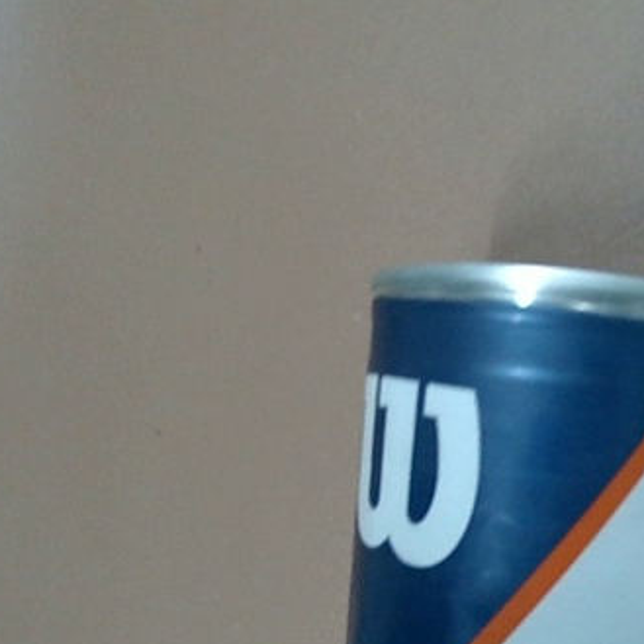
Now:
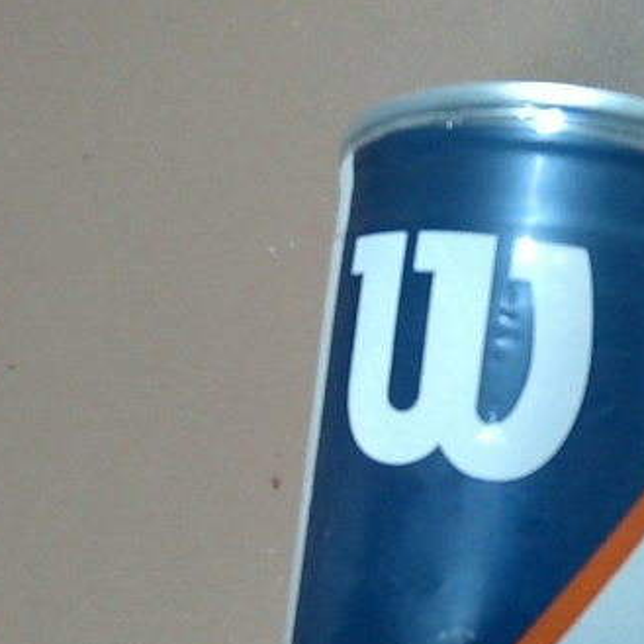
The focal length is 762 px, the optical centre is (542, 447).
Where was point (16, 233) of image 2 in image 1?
[150, 320]
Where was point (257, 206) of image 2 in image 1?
[341, 280]
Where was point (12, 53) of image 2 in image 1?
[133, 168]
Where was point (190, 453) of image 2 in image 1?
[307, 496]
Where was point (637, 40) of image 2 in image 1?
out of view
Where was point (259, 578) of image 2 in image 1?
hidden
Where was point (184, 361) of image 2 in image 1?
[295, 419]
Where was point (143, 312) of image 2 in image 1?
[258, 379]
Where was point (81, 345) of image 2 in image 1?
[211, 411]
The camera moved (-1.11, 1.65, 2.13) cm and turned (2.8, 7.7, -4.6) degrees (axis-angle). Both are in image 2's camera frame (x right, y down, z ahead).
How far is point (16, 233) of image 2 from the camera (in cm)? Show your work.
In image 1: (150, 320)
Lens distortion: too large to triangulate
Depth by eye: about 19.5 cm
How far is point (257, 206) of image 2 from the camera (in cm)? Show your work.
In image 1: (341, 280)
Lens distortion: small
Without the rotation = (341, 280) rotated by (-2.8, -7.7, 4.6) degrees = (243, 292)
Shift in y = 292 - 206 = 86 px
Pixels from centre = 292 - 447 = -155 px
Depth = (focal length * move down - pixels from centre * move ahead) / shift = (762 * 1.65 - (-155) * 2.13) / 86 = (1257.3 - (-330.15)) / 86 = 1587.45 / 86 = 18.5 cm
